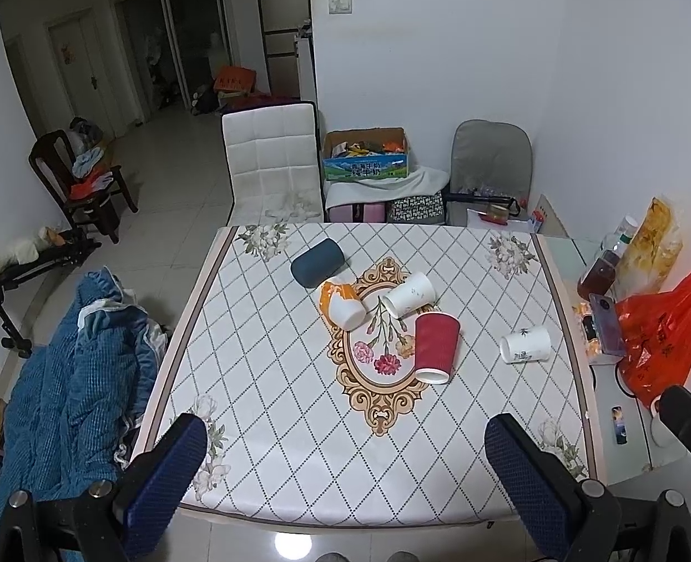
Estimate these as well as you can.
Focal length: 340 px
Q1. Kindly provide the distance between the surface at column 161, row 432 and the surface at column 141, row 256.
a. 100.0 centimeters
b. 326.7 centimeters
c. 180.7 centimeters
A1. c.

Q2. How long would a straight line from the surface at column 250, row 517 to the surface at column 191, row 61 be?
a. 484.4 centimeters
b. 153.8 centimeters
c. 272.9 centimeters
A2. a.

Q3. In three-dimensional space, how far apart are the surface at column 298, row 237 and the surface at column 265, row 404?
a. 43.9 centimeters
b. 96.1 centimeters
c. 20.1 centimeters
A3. a.

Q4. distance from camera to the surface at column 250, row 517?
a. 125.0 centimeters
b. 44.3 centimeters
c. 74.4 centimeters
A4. b.

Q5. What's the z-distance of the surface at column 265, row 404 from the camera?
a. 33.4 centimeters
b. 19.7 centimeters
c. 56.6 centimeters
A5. c.

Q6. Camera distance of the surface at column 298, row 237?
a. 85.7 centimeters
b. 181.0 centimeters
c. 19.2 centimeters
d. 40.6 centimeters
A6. a.

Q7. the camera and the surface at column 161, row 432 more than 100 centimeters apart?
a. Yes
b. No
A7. b.

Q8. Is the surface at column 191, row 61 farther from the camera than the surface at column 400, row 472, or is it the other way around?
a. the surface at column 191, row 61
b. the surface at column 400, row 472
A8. a.

